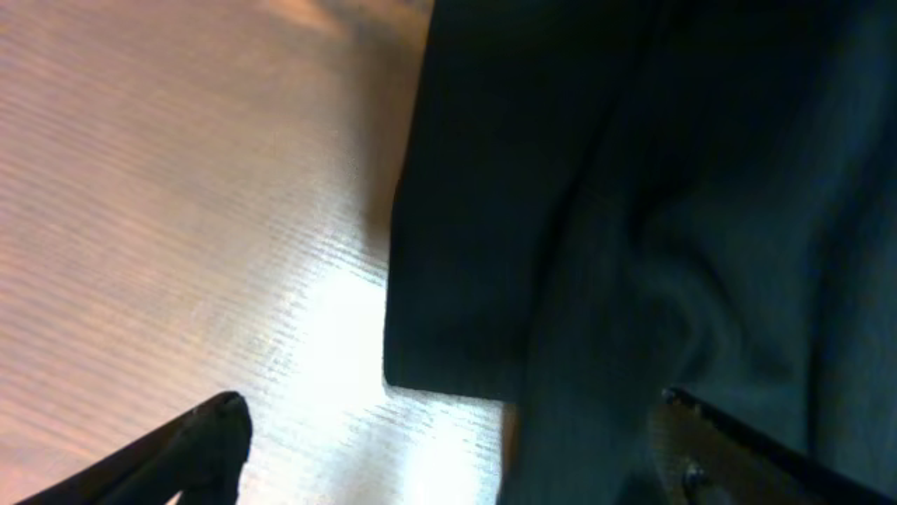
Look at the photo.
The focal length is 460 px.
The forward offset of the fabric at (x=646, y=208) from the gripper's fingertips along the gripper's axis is 6 centimetres.
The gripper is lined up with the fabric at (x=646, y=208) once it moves 6 centimetres right and 2 centimetres up.
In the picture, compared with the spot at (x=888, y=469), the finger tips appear higher.
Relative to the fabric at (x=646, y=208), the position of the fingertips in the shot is lower.
